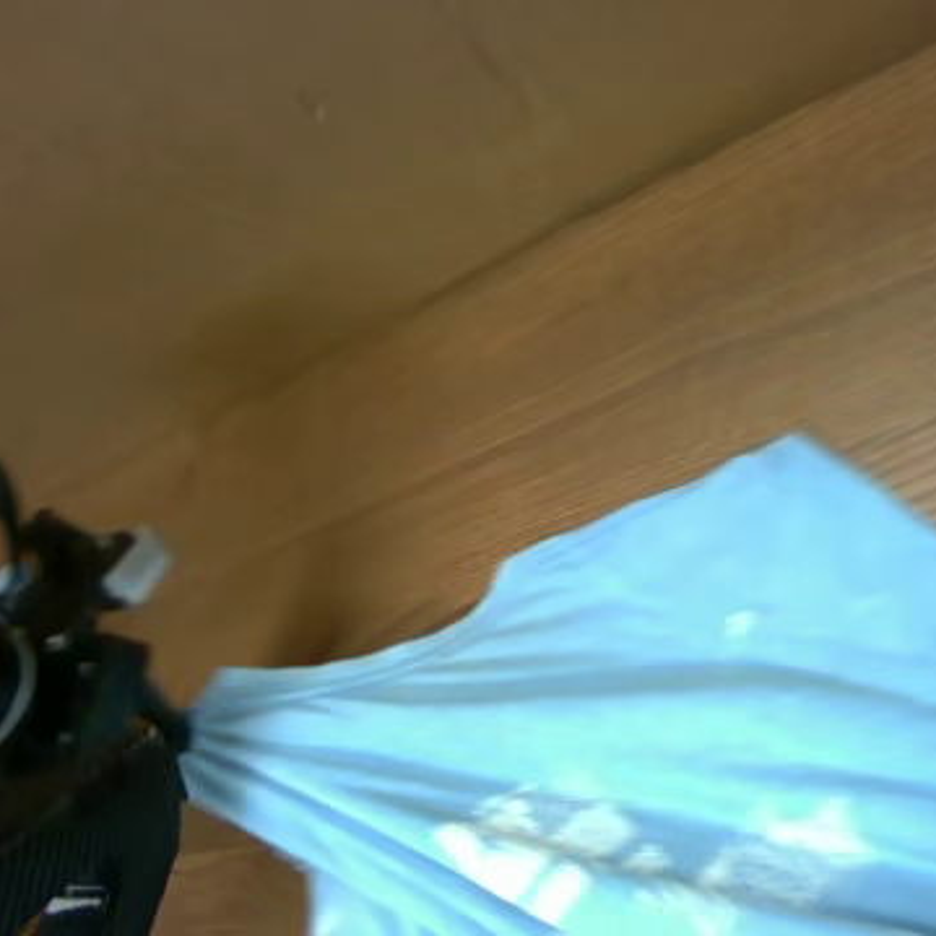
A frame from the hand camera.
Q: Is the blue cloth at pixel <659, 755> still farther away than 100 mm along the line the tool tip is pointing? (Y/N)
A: Y.
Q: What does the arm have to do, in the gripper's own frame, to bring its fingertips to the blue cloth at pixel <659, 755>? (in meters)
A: Move 0.05 m right, 0.26 m down and 0.28 m forward.
